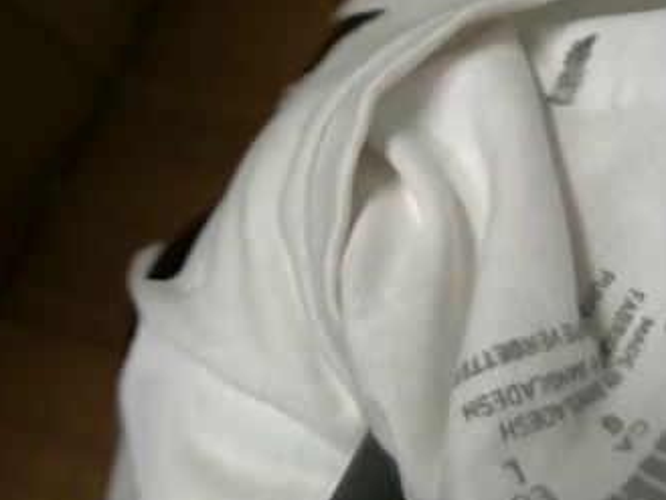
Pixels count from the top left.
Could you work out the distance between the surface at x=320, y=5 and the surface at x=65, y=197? 8.4 inches
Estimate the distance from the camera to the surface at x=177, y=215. 17.2 inches
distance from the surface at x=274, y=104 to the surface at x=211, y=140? 1.9 inches
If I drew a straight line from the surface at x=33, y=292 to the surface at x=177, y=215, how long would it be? 4.1 inches
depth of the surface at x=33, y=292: 18.0 inches
